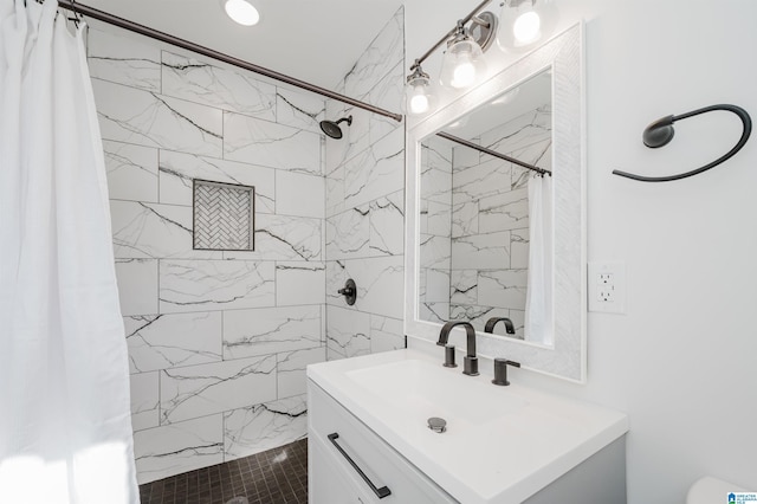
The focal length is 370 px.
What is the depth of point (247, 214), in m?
2.045
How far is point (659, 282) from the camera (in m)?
0.826
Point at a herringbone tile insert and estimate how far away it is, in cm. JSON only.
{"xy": [222, 217], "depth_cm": 197.8}
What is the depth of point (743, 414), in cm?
72.8
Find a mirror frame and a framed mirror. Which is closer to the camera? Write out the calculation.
Mirror frame: pixel (564, 211), depth ≈ 97.5 cm
Framed mirror: pixel (505, 213), depth ≈ 115.2 cm
Depths: 97.5 < 115.2
Answer: mirror frame
